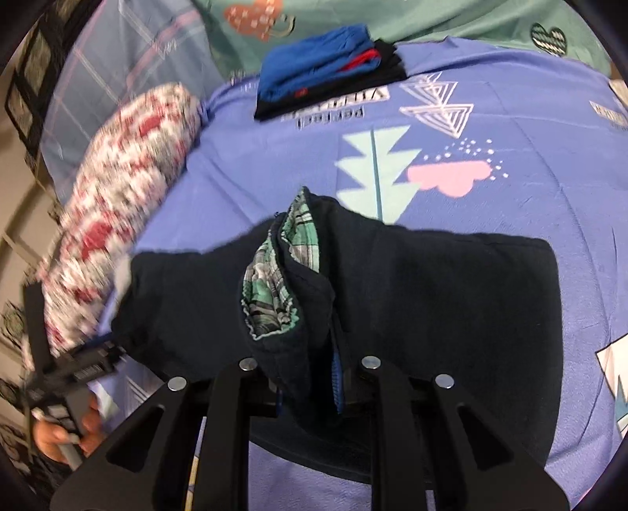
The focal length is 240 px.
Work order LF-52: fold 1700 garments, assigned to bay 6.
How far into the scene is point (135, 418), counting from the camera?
4.4 cm.
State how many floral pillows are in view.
One floral pillow.
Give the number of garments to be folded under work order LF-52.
1700 garments
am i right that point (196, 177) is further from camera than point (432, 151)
Yes.
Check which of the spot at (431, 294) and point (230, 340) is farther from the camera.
Point (230, 340).
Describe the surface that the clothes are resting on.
They are resting on a bed covered with a purple sheet printed with shapes such as a tree and a heart.
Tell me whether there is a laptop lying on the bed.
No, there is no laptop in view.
